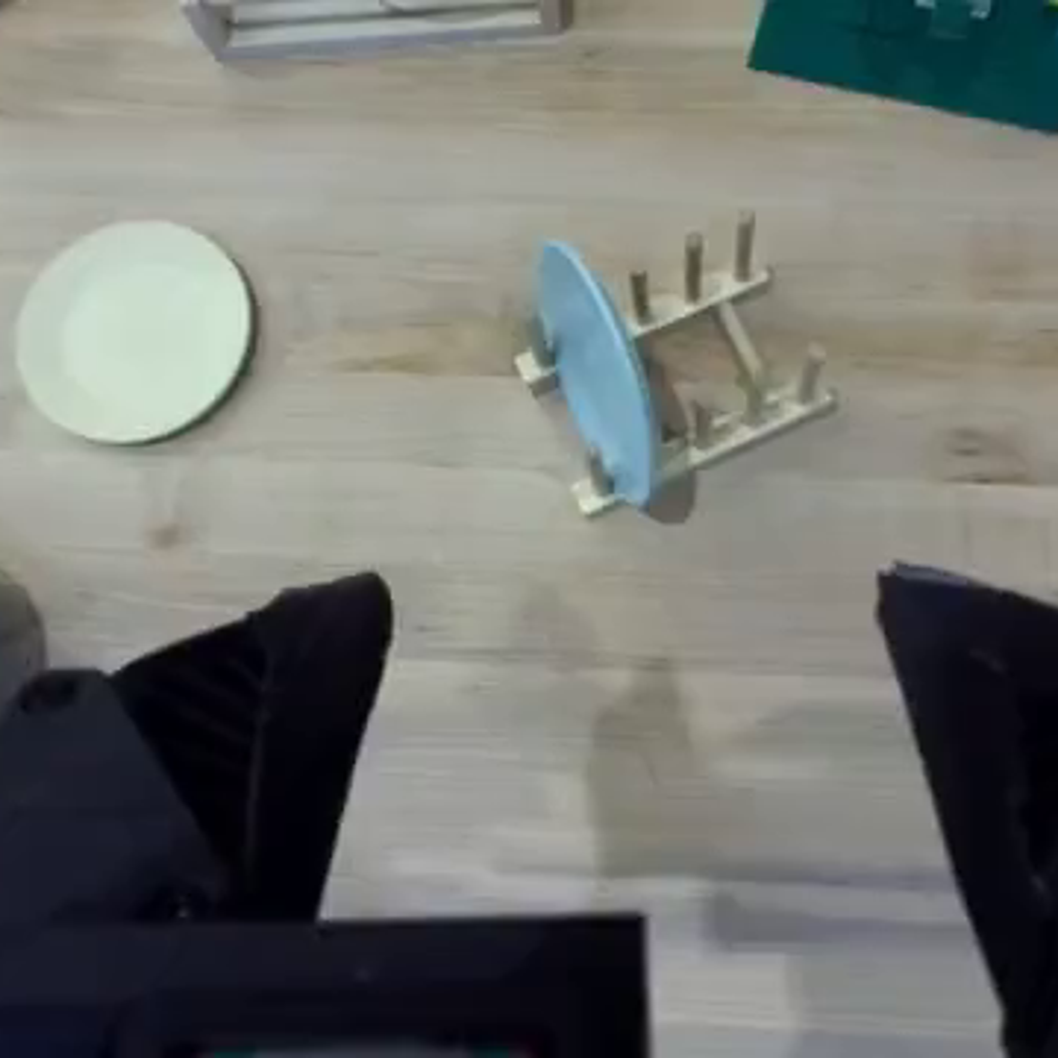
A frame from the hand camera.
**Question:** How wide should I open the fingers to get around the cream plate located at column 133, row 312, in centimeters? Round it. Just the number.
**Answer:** 12

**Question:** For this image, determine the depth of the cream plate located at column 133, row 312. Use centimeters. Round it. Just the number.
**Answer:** 53

